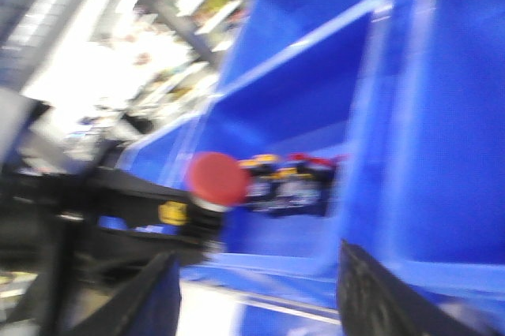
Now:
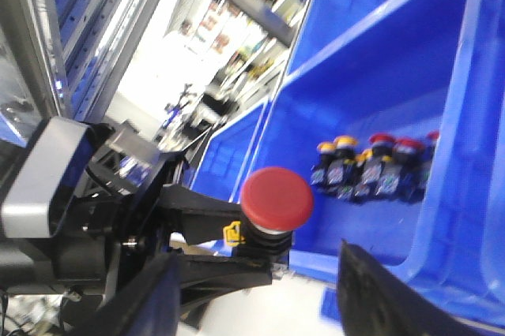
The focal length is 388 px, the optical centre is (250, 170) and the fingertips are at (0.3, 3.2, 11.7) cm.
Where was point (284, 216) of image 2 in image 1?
[224, 193]
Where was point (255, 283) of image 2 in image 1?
[191, 261]
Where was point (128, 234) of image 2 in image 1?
[62, 208]
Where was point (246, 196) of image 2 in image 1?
[192, 173]
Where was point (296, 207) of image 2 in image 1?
[233, 186]
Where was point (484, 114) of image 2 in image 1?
[382, 133]
